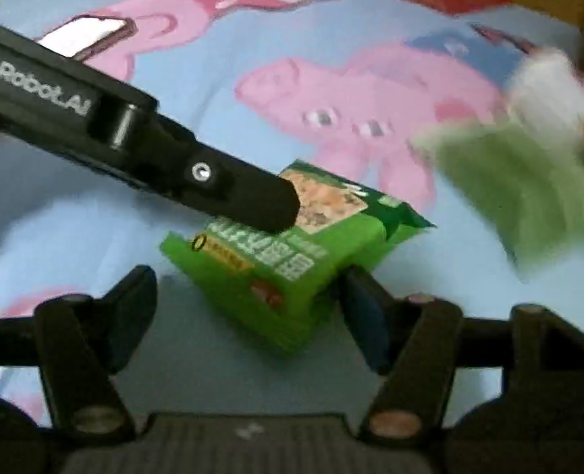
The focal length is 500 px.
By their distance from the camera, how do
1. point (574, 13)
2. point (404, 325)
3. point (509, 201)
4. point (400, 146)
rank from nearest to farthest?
point (404, 325), point (509, 201), point (400, 146), point (574, 13)

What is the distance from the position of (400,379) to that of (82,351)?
4.9 centimetres

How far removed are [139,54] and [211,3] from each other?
105mm

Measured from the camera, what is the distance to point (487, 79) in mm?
257

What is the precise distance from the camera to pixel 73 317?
8.5cm

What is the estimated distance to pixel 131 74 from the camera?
0.268 metres

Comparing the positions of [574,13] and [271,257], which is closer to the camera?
[271,257]

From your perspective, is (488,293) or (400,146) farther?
(400,146)

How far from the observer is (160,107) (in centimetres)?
23.9

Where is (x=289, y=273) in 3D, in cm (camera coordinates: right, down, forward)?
(0.0, 1.0, 13.5)

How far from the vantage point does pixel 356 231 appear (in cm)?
14.9

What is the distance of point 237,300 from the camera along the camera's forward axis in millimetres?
142

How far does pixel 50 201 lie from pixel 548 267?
195mm

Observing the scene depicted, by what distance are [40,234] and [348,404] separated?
0.133 m

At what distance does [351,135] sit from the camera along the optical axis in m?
0.217

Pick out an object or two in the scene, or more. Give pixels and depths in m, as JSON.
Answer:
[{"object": "blue cartoon sheet", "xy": [192, 61], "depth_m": 0.279}, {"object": "phone", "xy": [87, 38], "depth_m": 0.309}]

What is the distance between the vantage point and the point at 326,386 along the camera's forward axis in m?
0.135

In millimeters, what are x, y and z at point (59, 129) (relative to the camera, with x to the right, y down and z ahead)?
(-52, -23, 104)
